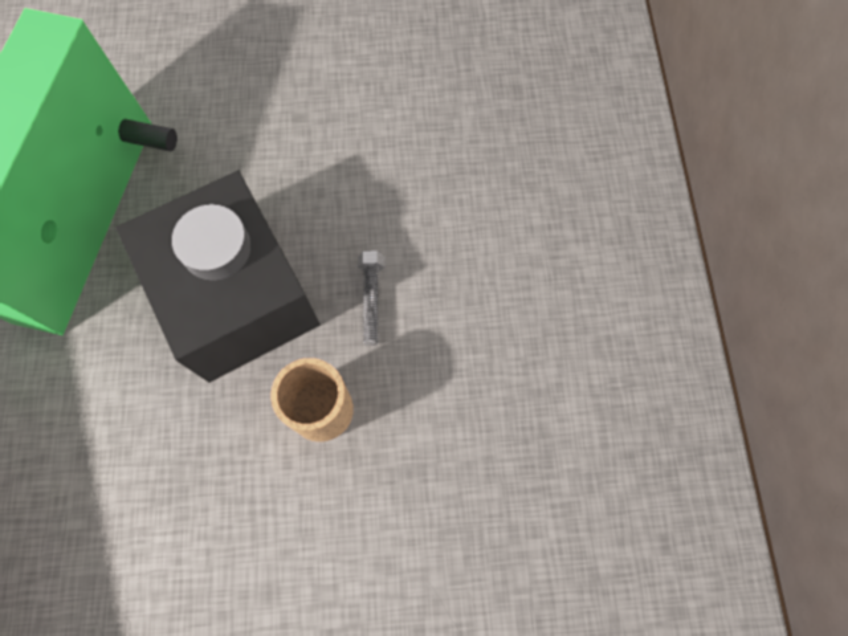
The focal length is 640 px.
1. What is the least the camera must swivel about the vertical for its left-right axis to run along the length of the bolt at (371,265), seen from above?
About 89°
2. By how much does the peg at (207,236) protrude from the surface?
About 1.2 centimeters
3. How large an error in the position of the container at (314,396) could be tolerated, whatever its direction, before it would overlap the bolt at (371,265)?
About 2.3 centimeters
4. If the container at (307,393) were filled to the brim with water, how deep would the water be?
About 3.6 centimeters
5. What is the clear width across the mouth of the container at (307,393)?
About 2.7 centimeters
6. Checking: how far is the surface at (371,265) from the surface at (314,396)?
About 7.3 centimeters
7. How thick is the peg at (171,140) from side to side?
About 1.2 centimeters
